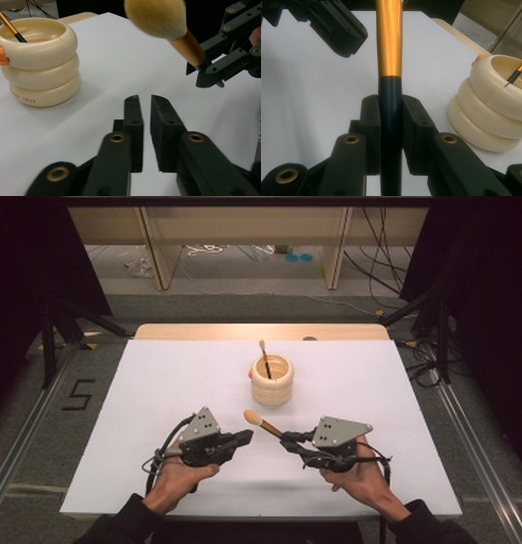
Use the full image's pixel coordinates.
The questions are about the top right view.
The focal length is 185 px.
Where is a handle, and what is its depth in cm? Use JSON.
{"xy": [391, 102], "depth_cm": 8.7}
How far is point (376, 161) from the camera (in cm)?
7.4
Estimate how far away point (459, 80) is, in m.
0.363
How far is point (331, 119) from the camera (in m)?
0.243
